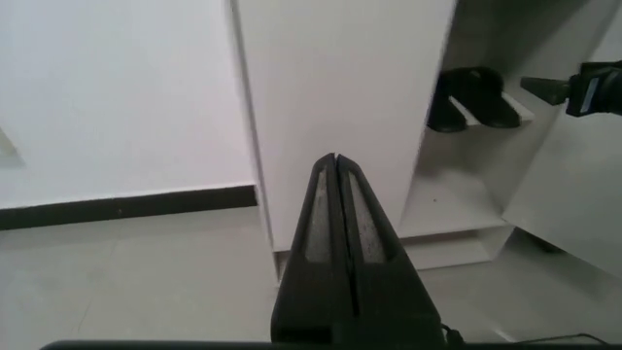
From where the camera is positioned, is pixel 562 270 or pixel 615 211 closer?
pixel 615 211

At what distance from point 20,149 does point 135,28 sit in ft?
1.068

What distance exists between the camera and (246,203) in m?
0.706

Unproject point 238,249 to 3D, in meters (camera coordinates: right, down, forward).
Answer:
(-0.145, 0.143, 0.638)

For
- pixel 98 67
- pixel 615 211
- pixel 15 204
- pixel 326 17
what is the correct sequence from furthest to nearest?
pixel 15 204
pixel 98 67
pixel 615 211
pixel 326 17

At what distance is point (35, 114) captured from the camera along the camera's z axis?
1.768 ft

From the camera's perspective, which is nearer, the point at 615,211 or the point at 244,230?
the point at 615,211

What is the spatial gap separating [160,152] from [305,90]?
0.399 m

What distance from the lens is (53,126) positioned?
555mm

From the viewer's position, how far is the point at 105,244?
0.647 meters

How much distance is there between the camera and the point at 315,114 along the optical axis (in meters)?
0.356

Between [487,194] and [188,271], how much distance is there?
579 mm

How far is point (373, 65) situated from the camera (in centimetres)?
33.1

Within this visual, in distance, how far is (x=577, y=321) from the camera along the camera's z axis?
0.538 meters

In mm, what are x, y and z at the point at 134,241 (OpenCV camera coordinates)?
(-363, 131, 649)

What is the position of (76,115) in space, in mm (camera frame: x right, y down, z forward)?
(-410, -110, 549)

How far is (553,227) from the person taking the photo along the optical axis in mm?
482

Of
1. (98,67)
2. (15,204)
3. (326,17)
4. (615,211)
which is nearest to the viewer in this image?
(326,17)

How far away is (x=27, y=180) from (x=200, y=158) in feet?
1.098

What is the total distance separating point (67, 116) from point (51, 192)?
0.189 metres

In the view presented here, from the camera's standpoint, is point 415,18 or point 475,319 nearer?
point 415,18

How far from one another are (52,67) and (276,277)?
500mm

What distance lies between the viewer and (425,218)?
55.3 centimetres
